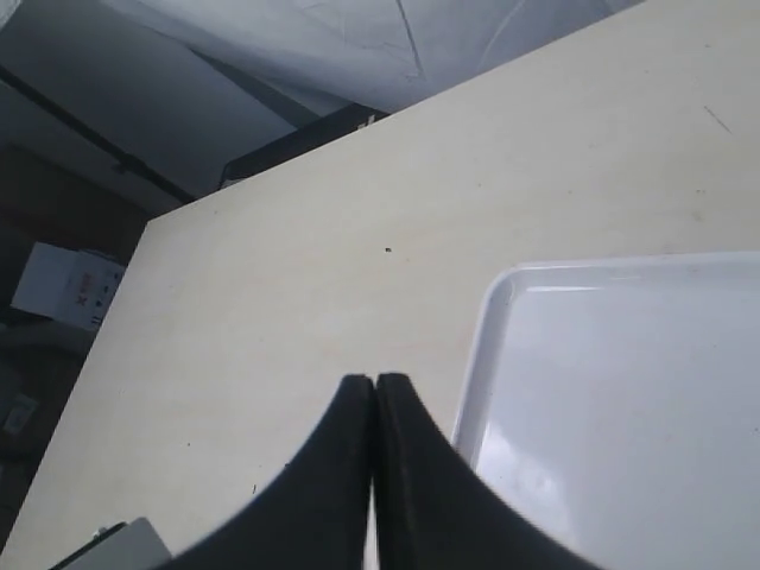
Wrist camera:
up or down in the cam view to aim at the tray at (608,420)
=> down
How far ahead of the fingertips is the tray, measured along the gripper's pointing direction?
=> 0.176 m
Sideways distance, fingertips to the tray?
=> 0.132 m right
